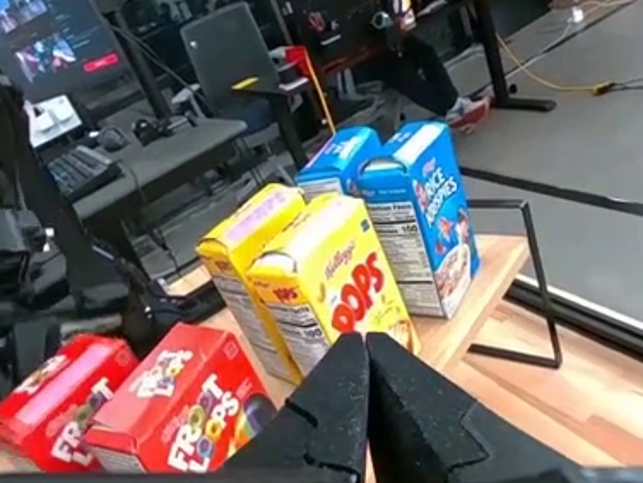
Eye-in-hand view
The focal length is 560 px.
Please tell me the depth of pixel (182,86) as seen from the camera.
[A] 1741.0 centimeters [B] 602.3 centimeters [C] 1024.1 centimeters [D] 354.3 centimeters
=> [D] 354.3 centimeters
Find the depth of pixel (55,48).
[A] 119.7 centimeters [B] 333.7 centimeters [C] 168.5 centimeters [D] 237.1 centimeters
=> [A] 119.7 centimeters
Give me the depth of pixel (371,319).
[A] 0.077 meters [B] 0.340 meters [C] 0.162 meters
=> [B] 0.340 meters
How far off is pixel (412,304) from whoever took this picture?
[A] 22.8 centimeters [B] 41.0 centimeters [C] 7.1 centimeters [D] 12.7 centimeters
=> [B] 41.0 centimeters
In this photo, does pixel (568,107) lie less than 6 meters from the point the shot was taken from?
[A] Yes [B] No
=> [A] Yes
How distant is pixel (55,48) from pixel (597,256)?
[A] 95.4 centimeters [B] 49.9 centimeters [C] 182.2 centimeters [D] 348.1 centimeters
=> [C] 182.2 centimeters
